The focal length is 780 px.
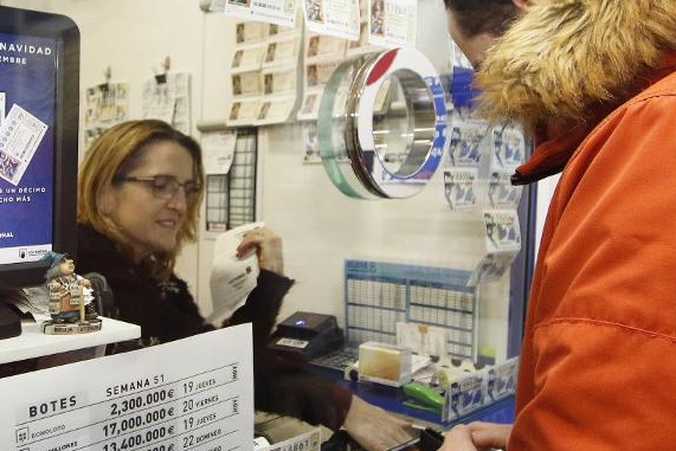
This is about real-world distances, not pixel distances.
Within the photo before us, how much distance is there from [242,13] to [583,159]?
2.11 ft

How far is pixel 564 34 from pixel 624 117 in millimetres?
126

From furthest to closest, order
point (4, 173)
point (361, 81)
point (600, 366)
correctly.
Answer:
point (361, 81) > point (4, 173) > point (600, 366)

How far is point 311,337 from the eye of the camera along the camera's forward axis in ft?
4.75

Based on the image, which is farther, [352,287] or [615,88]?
[352,287]

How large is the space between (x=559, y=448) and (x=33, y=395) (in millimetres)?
593

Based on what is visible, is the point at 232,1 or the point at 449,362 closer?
the point at 232,1

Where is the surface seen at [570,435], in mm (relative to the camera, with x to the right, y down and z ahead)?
(176, 160, 595)

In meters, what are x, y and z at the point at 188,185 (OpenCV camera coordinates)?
(-0.23, -0.06, 1.21)

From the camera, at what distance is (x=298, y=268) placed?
1.42 m

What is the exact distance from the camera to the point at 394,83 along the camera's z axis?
1.53m

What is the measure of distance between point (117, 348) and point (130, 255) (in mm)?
152

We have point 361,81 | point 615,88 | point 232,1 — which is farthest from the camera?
point 361,81

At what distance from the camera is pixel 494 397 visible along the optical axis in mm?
1695

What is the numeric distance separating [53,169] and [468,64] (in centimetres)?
105

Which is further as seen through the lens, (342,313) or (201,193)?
(342,313)

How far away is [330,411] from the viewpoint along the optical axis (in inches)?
55.3

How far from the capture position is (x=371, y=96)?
145cm

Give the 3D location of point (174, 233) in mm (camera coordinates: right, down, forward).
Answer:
(-254, 14, 1199)

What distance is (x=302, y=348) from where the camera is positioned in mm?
1407

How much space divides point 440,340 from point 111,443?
0.89 m

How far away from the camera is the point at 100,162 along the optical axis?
1.07 m

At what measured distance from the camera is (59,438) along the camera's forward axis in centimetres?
91
